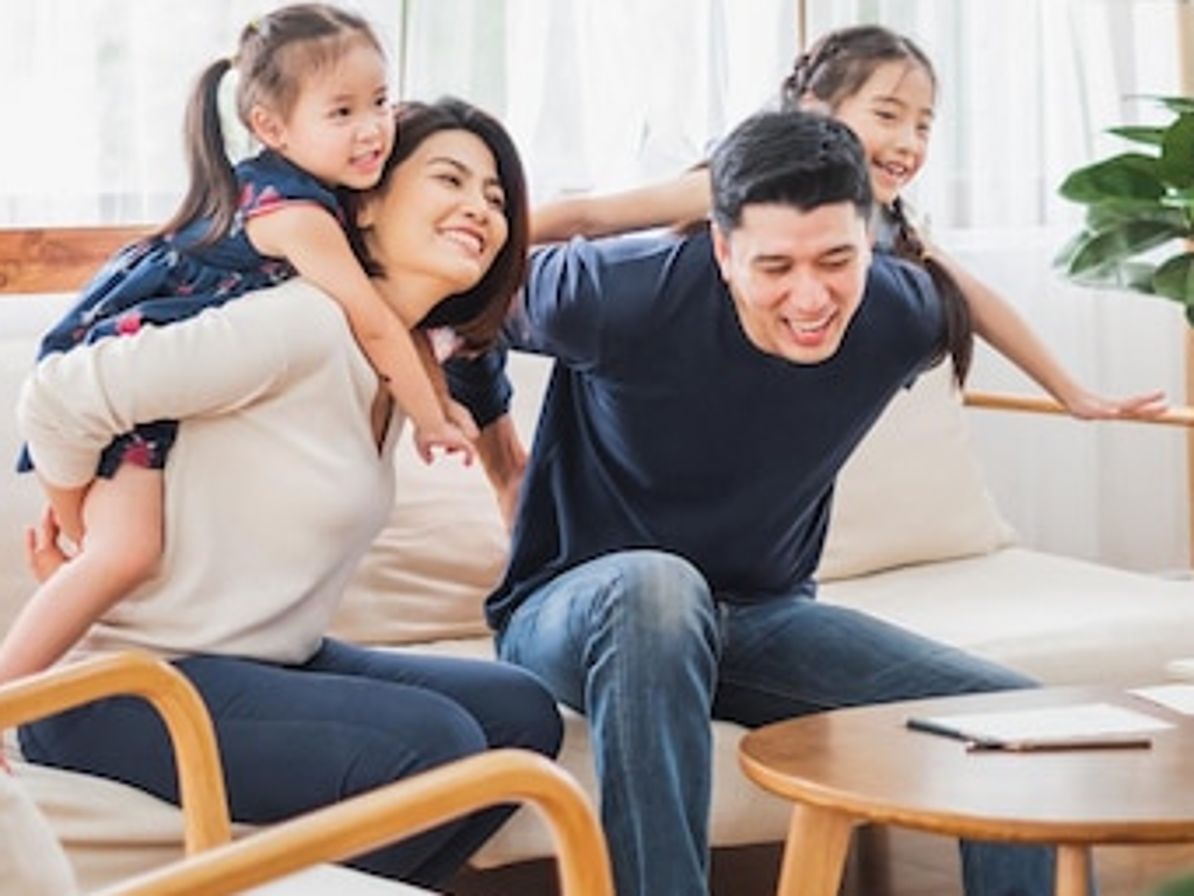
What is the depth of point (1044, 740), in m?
2.689
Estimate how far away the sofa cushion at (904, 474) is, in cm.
413.3
